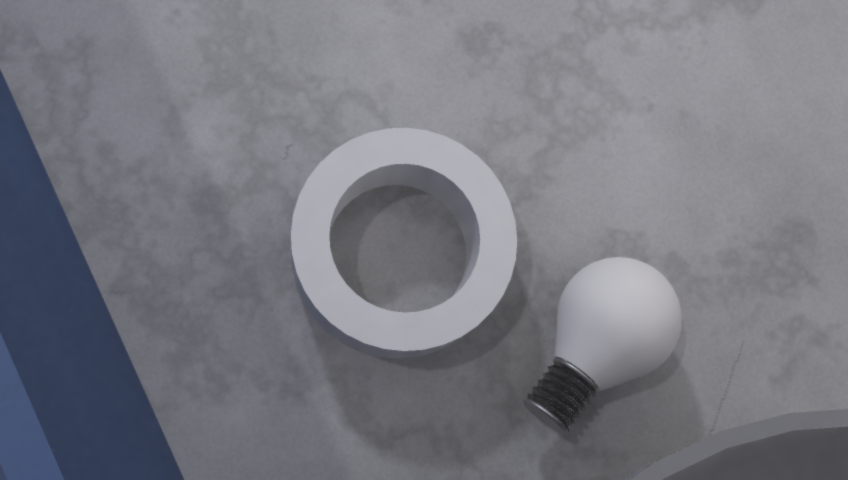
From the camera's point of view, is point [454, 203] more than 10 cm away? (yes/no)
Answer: Yes
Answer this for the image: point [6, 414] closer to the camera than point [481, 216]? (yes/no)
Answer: Yes
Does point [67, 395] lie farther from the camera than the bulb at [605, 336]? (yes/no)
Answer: No
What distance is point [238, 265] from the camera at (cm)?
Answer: Approximately 24.3 cm
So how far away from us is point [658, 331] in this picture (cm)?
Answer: Approximately 22.6 cm
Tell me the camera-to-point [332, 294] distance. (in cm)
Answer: Approximately 22.5 cm
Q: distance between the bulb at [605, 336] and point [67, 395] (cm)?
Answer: Approximately 11.9 cm
